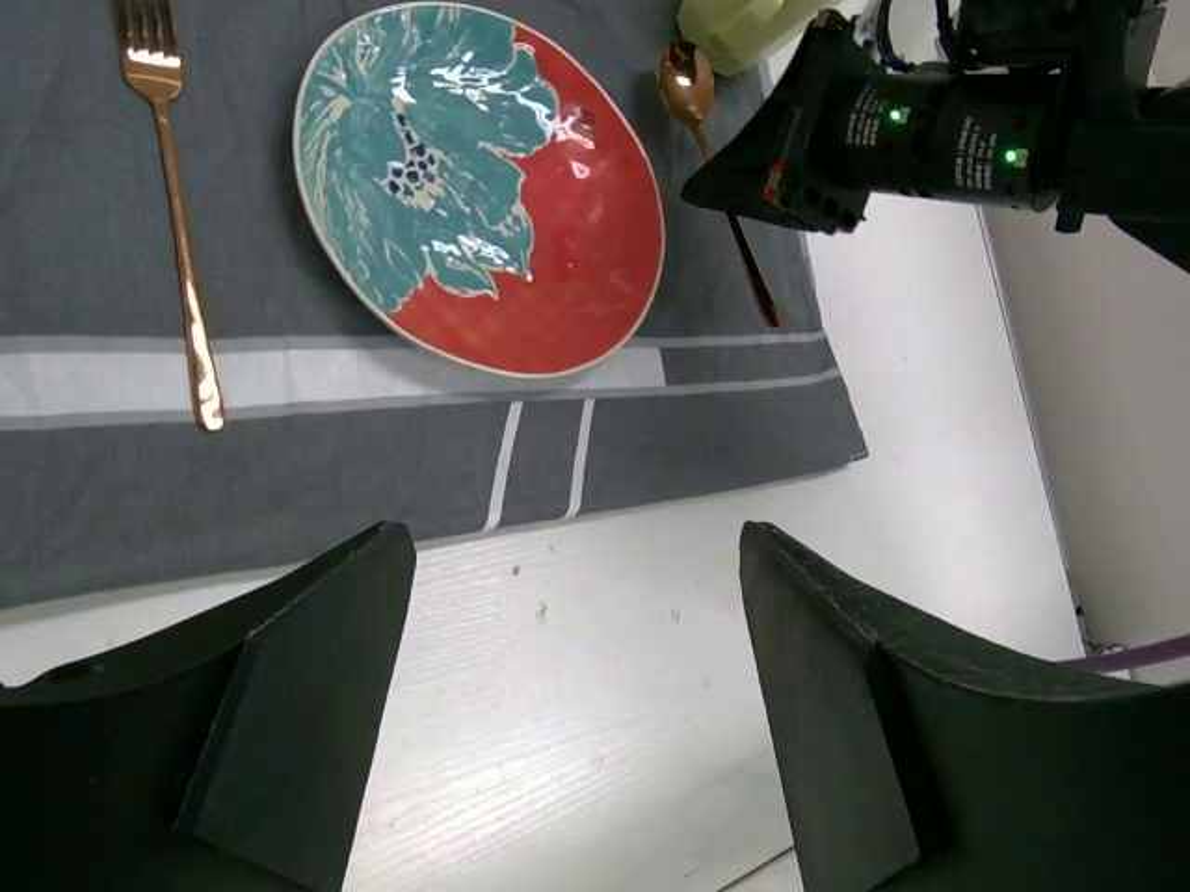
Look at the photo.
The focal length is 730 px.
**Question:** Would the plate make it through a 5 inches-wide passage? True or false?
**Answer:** false

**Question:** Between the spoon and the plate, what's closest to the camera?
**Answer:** plate

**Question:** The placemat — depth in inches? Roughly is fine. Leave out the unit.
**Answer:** 14

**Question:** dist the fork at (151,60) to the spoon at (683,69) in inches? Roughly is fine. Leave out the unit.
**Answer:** 12

